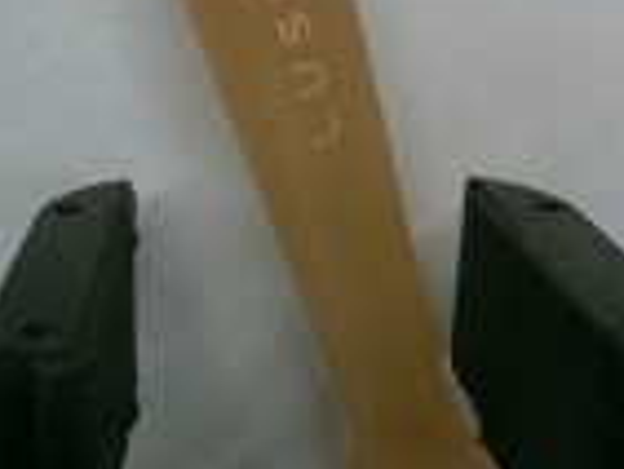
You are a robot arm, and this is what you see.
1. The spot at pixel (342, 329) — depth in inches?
approx. 4.1 inches
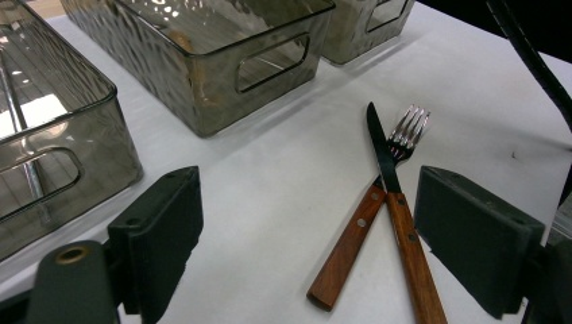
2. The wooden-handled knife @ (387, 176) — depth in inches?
approx. 9.1 inches
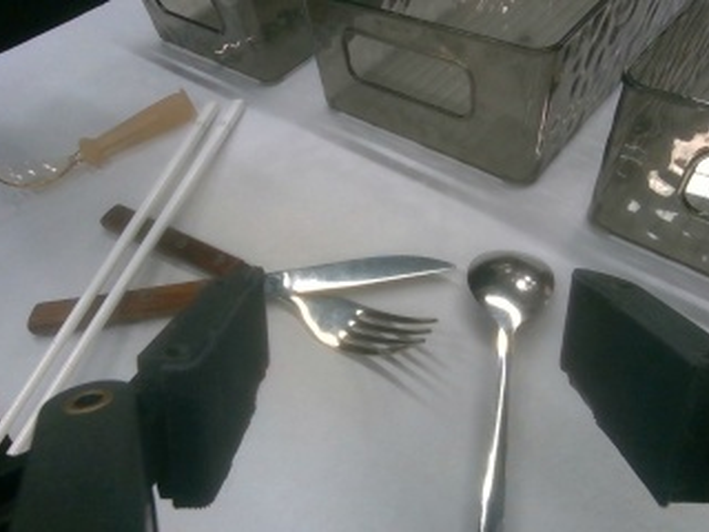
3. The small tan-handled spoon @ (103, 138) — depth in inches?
approx. 12.8 inches
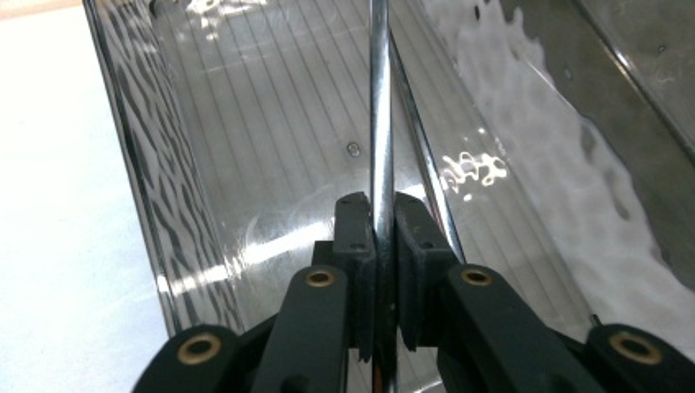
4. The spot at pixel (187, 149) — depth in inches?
approx. 6.6 inches
